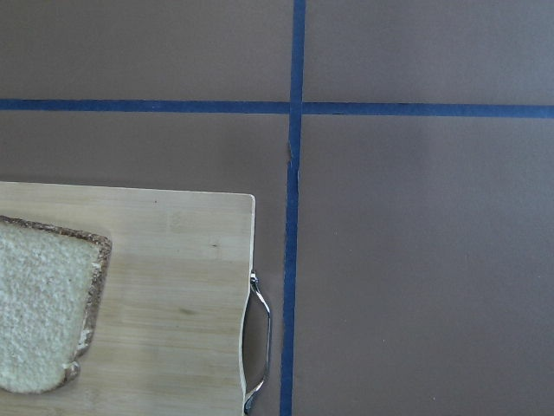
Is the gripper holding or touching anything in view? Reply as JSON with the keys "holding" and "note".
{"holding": null, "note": "No gripper fingers are visible, and nothing is seen being held or touched."}

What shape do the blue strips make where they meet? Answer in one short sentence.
The blue strips form a cross.

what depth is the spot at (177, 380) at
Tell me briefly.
Close to 32.8 cm.

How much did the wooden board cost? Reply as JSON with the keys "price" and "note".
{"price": null, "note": "The price can't be told from the photo."}

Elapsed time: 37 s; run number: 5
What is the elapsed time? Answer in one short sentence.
The elapsed time is 37 s.

